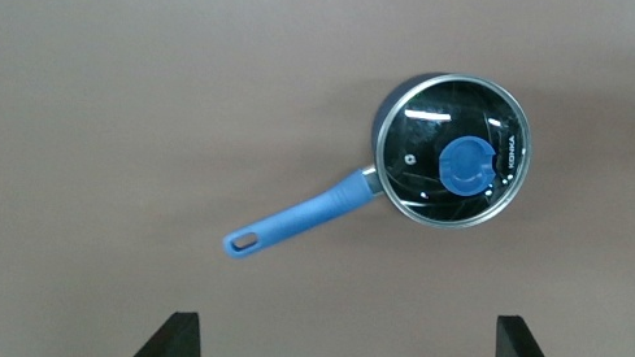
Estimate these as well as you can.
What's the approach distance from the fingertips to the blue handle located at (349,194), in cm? 37.2 centimetres
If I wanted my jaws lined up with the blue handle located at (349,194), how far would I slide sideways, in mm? 24 millimetres left
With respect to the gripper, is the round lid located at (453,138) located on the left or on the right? right
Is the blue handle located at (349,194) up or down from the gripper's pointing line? down
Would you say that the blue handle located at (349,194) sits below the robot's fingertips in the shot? no
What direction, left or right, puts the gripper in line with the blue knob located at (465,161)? right
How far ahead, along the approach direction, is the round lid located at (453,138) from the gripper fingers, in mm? 374 millimetres
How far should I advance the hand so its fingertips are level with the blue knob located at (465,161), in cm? 34.0 centimetres
